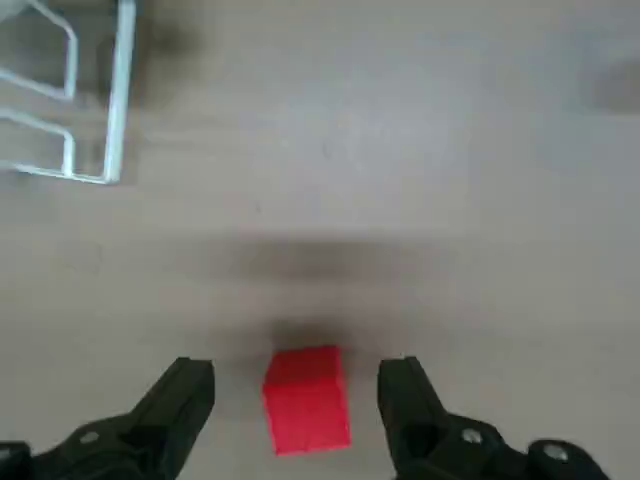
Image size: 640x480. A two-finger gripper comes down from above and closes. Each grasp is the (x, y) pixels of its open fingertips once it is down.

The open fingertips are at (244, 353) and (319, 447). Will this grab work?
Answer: Yes

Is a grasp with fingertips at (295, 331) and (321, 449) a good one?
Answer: Yes

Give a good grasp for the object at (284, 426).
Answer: [[258, 399], [361, 385]]

